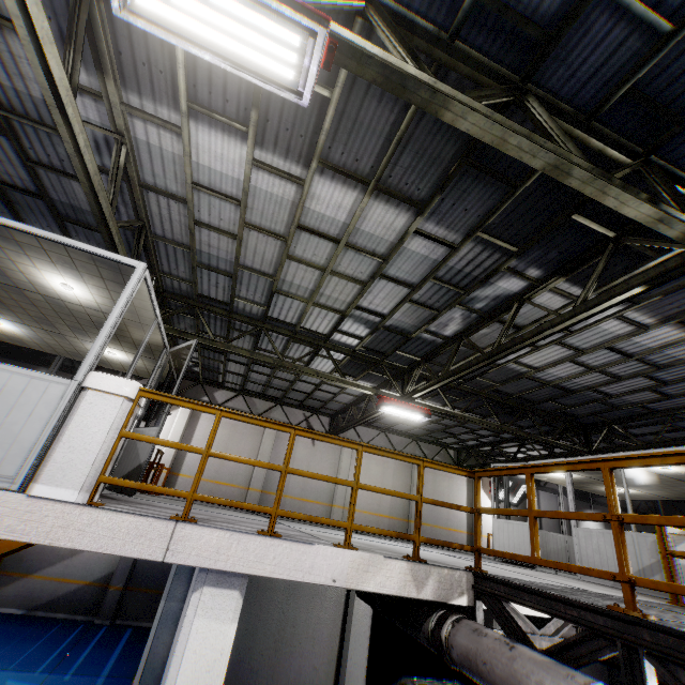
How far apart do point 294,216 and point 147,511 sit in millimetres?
4989

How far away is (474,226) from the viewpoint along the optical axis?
5738mm

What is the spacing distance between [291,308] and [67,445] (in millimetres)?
5929

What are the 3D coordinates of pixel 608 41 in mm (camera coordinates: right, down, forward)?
(2686, -3043, 3459)

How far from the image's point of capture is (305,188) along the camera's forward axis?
556cm

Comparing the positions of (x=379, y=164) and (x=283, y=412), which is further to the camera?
(x=283, y=412)

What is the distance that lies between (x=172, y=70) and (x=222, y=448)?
46.1 ft

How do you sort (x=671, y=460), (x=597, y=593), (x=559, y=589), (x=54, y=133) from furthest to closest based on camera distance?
1. (x=54, y=133)
2. (x=597, y=593)
3. (x=559, y=589)
4. (x=671, y=460)

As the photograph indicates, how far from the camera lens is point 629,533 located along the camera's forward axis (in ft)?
26.2

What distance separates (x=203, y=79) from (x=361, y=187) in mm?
2508

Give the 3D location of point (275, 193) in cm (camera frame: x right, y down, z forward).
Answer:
(-114, -254, 583)

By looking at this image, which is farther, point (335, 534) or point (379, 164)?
point (335, 534)

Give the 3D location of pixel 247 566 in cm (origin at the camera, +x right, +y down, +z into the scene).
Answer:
(-107, 252, 386)

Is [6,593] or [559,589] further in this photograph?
[6,593]

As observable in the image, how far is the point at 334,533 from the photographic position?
27.4ft

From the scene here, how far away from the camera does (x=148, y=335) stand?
5.95 metres

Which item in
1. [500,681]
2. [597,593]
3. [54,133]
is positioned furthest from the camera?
[54,133]

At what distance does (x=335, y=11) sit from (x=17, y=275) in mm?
6107

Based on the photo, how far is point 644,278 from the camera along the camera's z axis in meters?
4.73

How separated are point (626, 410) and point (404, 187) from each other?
11107 millimetres

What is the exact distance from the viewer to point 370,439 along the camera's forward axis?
17844mm

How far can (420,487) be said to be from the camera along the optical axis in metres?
4.96

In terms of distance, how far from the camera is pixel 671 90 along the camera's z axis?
12.2ft
